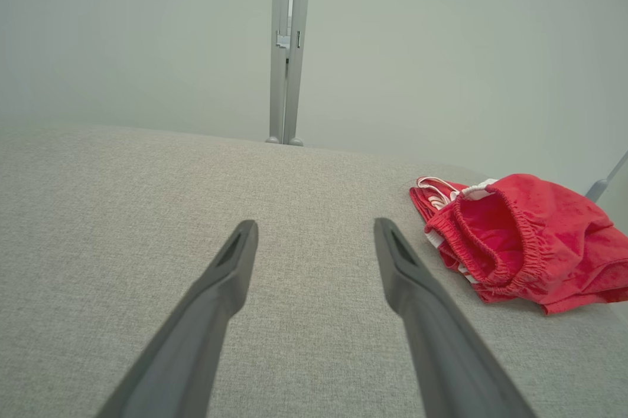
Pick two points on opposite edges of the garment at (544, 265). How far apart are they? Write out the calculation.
Real size ≈ 13.2 cm
Edge pixels: (541, 180), (547, 313)
Size in the image = √((547 - 541)² + (313 - 180)²) = 133 px
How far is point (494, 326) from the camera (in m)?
0.262
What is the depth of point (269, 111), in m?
0.716
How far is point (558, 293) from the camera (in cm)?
27.5
